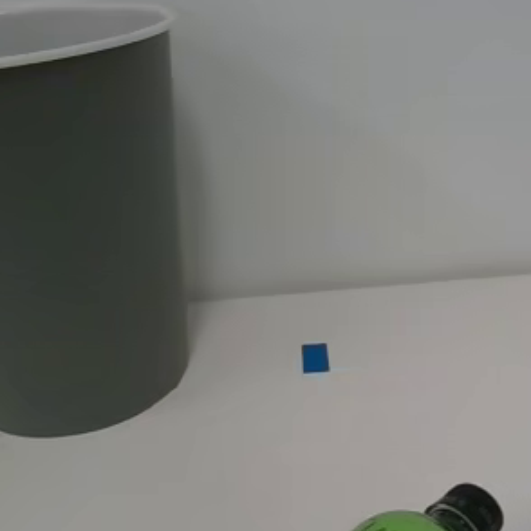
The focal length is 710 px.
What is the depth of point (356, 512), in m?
0.39
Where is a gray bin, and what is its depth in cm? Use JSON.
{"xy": [42, 242], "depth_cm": 37.8}
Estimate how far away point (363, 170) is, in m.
0.56
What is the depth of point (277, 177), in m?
0.56
